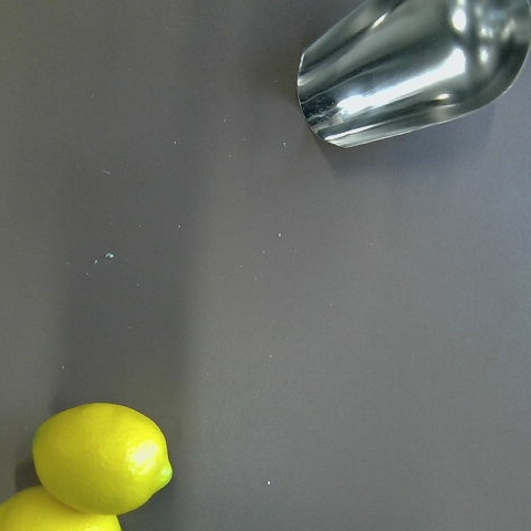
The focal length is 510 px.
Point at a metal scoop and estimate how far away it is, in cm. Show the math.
Pixel: (414, 65)
Endpoints: (298, 74), (518, 74)
Span in the image = 518 − 298 = 220 px
True span ≈ 14.1 cm
Distance from the camera = focal length × true span / span in the image = 510 × 14.1 / 220 = 32.7 cm
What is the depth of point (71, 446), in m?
0.315
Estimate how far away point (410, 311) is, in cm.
36.6
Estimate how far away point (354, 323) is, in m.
0.365
